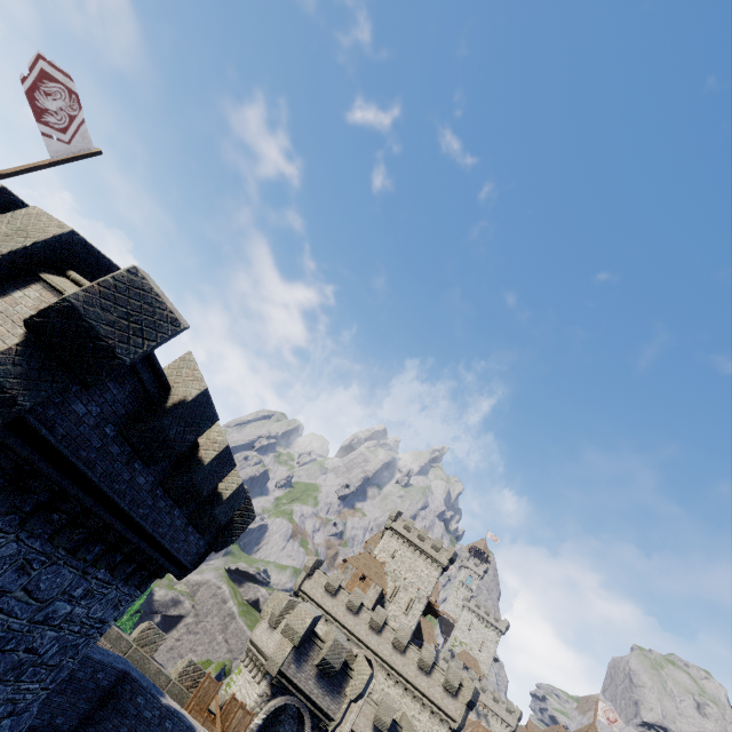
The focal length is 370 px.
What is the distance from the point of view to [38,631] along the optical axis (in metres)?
8.85

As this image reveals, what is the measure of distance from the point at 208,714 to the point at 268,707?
3.43 m

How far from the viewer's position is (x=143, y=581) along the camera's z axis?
1159 cm

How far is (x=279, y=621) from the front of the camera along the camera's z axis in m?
24.2

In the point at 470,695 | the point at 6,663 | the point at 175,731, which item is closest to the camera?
the point at 6,663

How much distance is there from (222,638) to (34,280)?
268 feet

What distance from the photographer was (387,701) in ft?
105

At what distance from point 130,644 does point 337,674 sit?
12.2m

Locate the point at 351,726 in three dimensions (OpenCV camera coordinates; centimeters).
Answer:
(-122, 3081, 3125)

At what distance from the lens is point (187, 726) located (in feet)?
51.0

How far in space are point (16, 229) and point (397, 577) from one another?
59066mm

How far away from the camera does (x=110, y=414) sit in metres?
6.99

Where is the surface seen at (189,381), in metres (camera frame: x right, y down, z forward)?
(-3.98, 0.35, 8.25)

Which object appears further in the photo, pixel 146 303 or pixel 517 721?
pixel 517 721

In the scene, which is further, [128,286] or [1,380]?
[128,286]

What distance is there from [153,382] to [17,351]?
227cm

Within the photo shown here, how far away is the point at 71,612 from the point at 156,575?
241 cm

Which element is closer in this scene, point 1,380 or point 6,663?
point 1,380

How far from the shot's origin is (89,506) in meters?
7.74

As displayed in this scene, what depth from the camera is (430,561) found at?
183 ft

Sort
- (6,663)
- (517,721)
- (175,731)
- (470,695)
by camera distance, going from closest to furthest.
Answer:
1. (6,663)
2. (175,731)
3. (470,695)
4. (517,721)

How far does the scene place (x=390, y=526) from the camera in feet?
191

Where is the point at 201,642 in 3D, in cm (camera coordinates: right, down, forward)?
(-3021, 5085, 6738)
